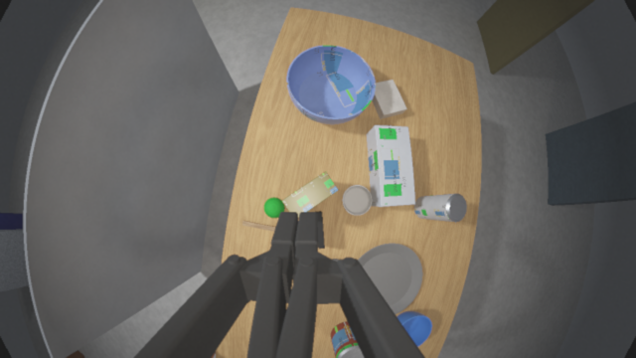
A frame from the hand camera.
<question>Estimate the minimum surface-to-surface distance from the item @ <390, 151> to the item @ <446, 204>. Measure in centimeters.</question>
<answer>3.1 cm</answer>
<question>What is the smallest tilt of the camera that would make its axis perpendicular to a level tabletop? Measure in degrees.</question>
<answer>7°</answer>
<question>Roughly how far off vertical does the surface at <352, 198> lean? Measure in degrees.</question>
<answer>90°</answer>
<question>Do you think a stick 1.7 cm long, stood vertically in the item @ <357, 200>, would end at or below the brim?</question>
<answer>Nope</answer>
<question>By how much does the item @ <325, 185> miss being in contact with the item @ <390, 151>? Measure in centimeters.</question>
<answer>9.1 cm</answer>
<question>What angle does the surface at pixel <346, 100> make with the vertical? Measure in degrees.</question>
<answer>90°</answer>
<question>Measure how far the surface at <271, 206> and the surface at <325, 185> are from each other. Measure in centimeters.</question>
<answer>12.9 cm</answer>
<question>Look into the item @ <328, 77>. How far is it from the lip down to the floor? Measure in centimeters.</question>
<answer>7.2 cm</answer>
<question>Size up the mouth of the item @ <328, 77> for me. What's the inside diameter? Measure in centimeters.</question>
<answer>17.7 cm</answer>
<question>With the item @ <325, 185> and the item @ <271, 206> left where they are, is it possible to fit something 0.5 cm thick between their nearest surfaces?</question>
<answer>Yep</answer>
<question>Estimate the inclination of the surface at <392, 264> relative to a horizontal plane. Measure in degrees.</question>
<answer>0°</answer>
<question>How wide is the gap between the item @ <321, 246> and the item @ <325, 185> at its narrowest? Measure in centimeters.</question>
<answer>1.4 cm</answer>
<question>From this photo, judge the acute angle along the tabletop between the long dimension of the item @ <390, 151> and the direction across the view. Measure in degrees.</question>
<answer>88°</answer>
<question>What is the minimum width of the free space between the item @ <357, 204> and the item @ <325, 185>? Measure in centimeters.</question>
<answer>2.8 cm</answer>
